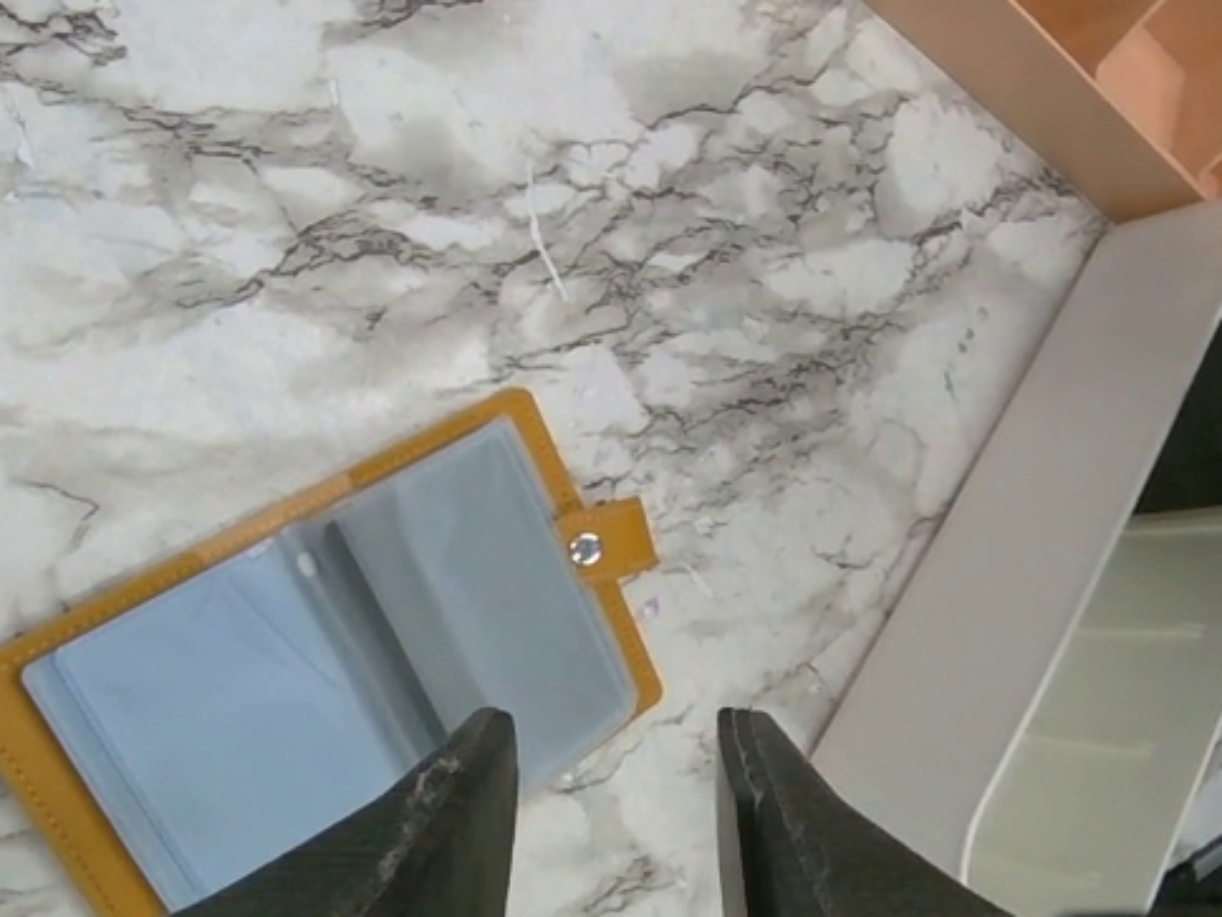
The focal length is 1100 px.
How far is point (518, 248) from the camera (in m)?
0.308
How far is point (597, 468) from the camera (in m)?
0.326
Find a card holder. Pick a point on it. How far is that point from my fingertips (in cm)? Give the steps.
Where the fingertips would meet: pixel (621, 732), depth: about 14.9 cm
Card holder: pixel (213, 708), depth: about 25.4 cm
Ahead = object depth - fingertip depth = 25.4 - 14.9 = 10.5 cm
Right of the fingertips: about -10.0 cm
Down from the fingertips: about 0.8 cm
Straight-line distance = sqrt(ahead^2 + right^2 + down^2) = sqrt(10.5^2 + (-10.0)^2 + 0.8^2) = 14.5 cm
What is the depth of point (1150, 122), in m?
0.455
